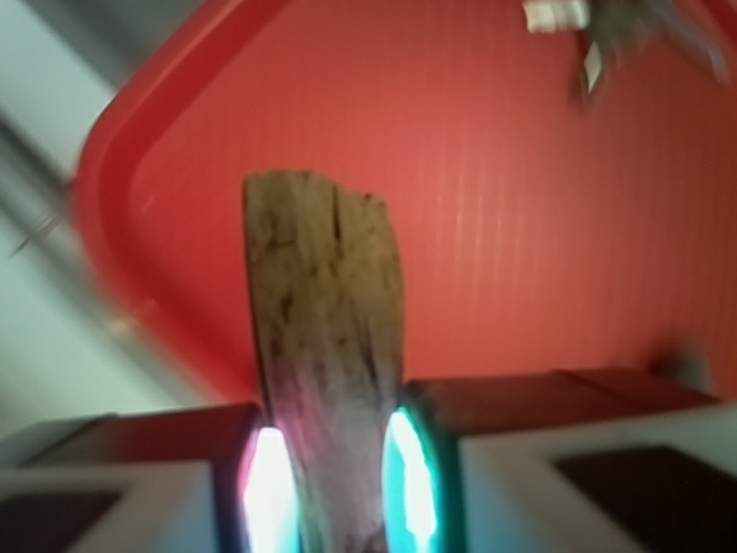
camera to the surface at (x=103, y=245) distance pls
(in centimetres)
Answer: 16.8
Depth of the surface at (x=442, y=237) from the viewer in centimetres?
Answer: 18.5
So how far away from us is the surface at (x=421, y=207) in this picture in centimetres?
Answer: 18.3
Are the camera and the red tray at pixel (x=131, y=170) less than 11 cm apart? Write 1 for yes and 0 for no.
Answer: 0
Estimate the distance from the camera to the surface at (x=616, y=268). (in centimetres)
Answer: 19.1
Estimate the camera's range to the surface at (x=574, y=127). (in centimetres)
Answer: 18.2
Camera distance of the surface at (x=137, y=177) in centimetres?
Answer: 17.5
